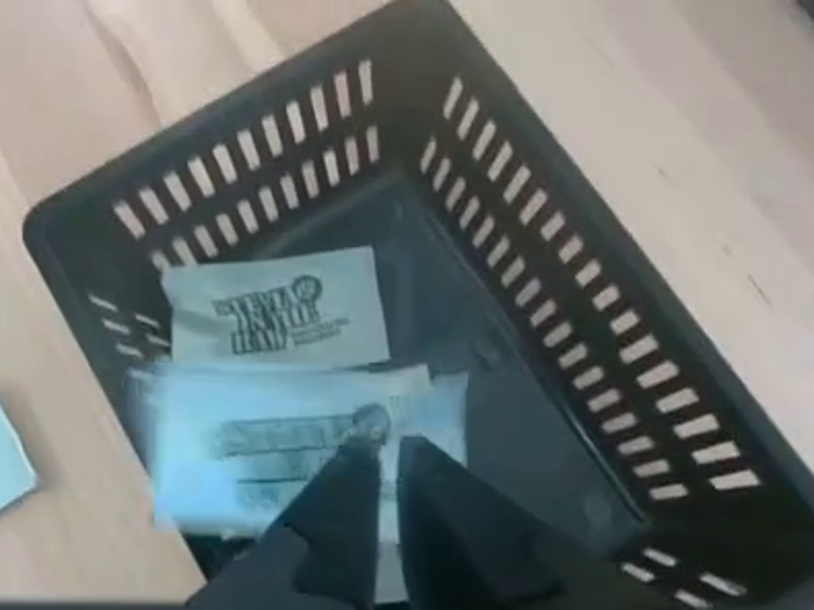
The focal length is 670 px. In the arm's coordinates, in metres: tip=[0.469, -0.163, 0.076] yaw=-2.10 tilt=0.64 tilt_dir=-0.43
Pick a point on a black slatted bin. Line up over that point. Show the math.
Black slatted bin: pixel (382, 147)
Where the gripper would land: (376, 515)
Error right in the image ≈ 0.004 m
Error up in the image ≈ 0.103 m
Image right, in the arm's axes = (cos(yaw), sin(yaw)) = (cos(-2.10), sin(-2.10)) = (-0.505, -0.863)
Image up, in the arm's axes = (-sin(yaw), cos(yaw)) = (0.863, -0.505)
Move = error right · image right + error up · image up = 0.004 · (-0.505, -0.863) + 0.103 · (0.863, -0.505) = (0.087, -0.055) m
New position = tip + move = (0.469, -0.163) + (0.087, -0.055) = (0.556, -0.218) m
Distance to move = √(0.087² + (-0.055)²) = 0.103 m
Lined up to begin with (within 0.02 m)? 0.103 ≥ 0.02, so no
